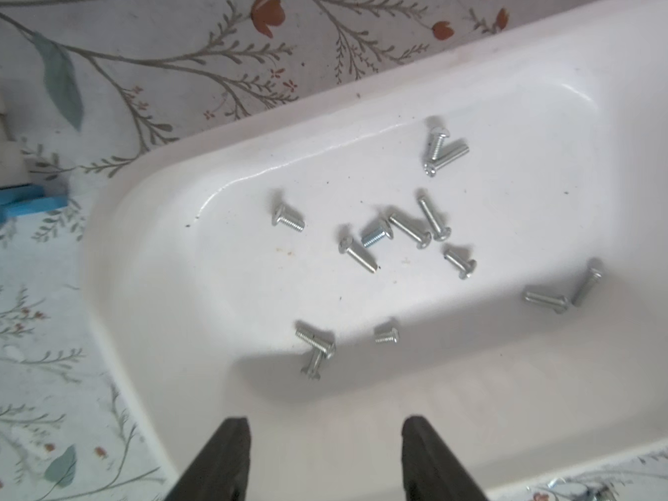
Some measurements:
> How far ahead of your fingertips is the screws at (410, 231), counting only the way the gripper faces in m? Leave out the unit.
0.092
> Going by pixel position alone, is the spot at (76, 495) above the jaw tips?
no
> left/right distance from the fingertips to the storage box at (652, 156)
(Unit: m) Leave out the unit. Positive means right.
0.144
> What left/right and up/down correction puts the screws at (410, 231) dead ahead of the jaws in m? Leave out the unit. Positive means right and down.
[0.039, -0.018]
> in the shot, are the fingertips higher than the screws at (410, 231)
no
